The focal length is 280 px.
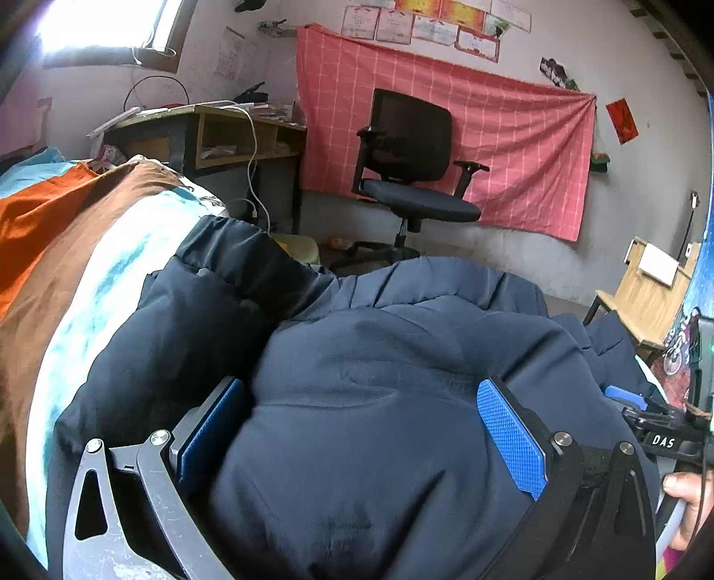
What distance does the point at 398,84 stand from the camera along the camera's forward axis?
1.110m

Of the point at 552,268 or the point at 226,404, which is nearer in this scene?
the point at 226,404

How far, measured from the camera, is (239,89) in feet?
3.242

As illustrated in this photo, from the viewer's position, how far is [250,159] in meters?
0.748

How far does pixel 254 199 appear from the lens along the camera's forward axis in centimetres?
157.5

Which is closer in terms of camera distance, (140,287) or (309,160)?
(140,287)

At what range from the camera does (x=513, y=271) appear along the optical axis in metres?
1.642

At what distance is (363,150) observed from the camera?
1001mm

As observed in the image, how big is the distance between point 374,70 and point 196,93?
0.901m

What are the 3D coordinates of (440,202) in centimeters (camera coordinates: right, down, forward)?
(32.9, -39.6, 102.9)

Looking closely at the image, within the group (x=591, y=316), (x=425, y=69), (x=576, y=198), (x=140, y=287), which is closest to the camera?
(x=140, y=287)

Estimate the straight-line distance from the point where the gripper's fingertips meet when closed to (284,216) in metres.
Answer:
1.649

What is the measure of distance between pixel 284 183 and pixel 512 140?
54.61 inches

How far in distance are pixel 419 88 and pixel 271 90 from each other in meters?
0.812

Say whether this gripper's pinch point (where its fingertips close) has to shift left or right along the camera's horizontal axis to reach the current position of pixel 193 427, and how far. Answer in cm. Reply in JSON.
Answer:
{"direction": "left", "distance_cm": 5.6}

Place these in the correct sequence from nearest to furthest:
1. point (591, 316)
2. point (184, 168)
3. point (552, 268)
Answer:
point (184, 168) → point (591, 316) → point (552, 268)

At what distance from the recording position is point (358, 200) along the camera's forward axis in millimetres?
1525

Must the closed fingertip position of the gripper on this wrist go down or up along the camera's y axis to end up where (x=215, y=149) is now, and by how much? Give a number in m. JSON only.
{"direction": "up", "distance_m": 0.424}

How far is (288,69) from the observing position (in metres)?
1.082

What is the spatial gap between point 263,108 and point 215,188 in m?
0.462

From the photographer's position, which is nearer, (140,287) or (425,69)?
(140,287)

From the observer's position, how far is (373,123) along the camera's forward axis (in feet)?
3.553

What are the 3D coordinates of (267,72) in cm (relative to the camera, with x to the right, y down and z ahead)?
(-51.4, -129.0, 109.0)

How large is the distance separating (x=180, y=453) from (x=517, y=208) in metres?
1.820

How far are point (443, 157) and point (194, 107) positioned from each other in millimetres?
1182

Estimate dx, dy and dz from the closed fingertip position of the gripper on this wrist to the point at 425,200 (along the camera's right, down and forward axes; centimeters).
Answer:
(26.0, -42.6, 87.1)

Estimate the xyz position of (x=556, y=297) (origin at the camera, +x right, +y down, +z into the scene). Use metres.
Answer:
(1.483, -0.026, 1.679)
